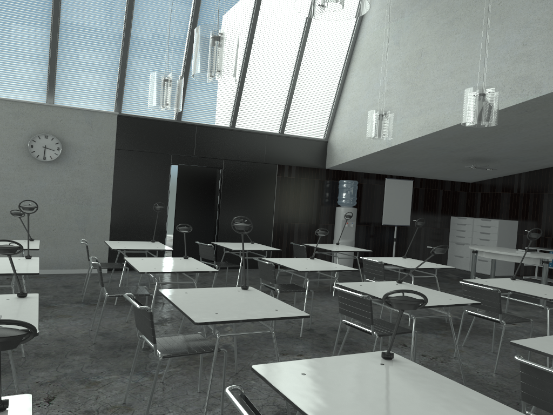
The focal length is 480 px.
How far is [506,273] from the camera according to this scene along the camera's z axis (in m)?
10.0

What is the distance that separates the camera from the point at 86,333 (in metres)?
4.39

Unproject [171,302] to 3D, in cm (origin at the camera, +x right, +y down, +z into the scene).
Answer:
(-65, 59, 296)

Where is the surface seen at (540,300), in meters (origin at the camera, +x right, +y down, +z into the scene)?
(3.76, 1.32, 6.81)

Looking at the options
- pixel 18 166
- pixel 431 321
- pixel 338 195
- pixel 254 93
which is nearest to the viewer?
pixel 431 321

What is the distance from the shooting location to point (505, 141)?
7496 millimetres

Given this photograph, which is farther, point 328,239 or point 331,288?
point 328,239

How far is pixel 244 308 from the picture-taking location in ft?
9.52

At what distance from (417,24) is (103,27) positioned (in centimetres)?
480

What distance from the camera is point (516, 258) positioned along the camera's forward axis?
276 inches

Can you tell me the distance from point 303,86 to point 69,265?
5047 millimetres

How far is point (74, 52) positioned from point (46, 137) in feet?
4.44

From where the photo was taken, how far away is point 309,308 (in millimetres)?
5907

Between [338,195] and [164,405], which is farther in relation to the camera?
[338,195]

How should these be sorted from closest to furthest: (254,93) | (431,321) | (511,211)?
(431,321) < (254,93) < (511,211)

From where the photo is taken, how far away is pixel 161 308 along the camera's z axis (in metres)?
5.49

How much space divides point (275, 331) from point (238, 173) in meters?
4.37

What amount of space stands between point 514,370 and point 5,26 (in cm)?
753

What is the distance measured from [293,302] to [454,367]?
253 cm

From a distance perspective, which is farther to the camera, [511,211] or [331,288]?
[511,211]

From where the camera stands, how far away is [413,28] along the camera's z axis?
7526mm

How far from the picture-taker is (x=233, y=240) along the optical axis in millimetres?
8718

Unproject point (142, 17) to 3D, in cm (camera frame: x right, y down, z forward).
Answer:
(-207, -293, 740)
